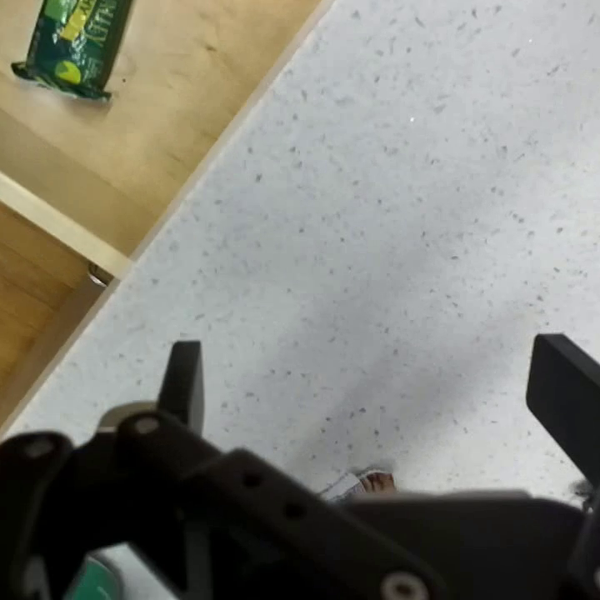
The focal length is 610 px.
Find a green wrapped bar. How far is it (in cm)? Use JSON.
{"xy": [78, 42], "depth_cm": 32.7}
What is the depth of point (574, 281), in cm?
25.5
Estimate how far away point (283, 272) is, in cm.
24.6
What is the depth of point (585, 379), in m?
0.131
